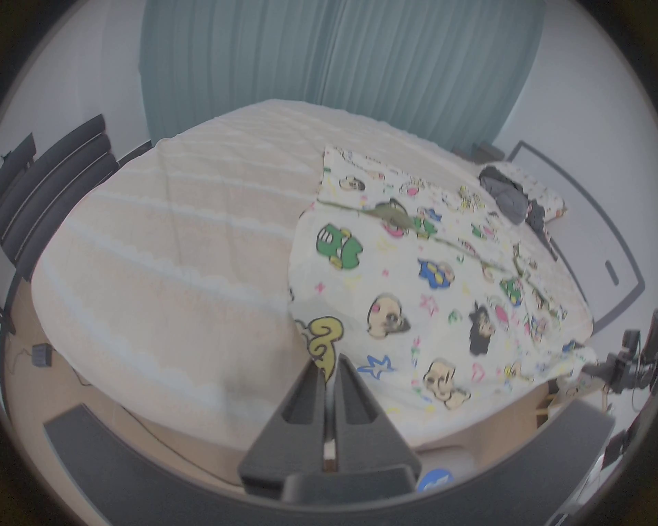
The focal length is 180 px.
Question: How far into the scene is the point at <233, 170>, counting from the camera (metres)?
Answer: 0.245

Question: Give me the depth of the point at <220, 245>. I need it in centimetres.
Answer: 15.3

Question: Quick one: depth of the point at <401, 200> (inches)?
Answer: 11.5

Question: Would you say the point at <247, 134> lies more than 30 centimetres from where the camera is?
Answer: Yes

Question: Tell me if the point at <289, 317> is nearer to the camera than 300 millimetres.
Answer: Yes

